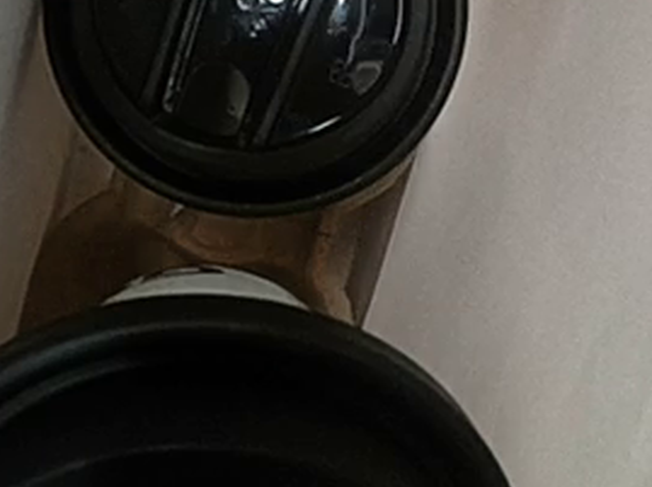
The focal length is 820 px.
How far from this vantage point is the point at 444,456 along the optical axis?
0.091m

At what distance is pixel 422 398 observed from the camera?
0.298ft

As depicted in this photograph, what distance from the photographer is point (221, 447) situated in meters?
0.073

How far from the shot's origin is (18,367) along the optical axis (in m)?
0.081

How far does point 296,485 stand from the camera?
7.5 centimetres
